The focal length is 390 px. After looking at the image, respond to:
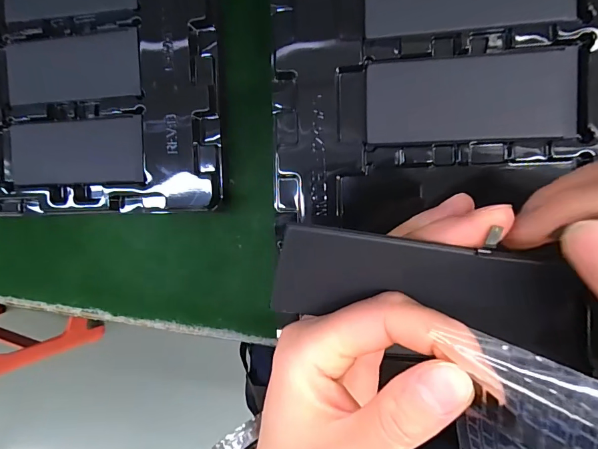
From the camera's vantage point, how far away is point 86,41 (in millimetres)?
275

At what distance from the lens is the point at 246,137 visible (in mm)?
308

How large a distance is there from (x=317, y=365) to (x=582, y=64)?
0.21 metres

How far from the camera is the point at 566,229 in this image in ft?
0.41

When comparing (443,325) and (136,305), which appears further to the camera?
(136,305)

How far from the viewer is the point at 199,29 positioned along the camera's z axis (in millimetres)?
261

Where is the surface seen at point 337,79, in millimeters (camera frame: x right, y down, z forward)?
(22, -85, 229)

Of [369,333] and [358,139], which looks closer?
[369,333]

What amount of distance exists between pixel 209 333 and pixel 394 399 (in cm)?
20.2

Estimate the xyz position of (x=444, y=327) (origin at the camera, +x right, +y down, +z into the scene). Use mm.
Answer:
(48, 34, 136)

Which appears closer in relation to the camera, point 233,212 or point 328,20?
point 328,20

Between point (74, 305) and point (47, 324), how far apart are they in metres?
0.96

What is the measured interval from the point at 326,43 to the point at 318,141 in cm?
5.9

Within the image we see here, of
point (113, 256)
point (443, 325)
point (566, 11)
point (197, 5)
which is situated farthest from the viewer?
point (113, 256)

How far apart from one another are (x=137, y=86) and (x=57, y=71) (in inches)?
2.59

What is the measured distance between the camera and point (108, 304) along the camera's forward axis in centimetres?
31.8

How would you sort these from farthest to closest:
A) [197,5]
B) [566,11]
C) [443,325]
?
[197,5] → [566,11] → [443,325]

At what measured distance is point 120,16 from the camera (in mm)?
267

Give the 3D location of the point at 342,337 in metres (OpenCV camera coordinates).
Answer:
(0.016, 0.041, 0.149)

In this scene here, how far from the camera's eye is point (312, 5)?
0.23 meters

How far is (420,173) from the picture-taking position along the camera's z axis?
235 mm

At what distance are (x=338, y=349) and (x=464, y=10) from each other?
202 mm

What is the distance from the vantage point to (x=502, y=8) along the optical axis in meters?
0.22
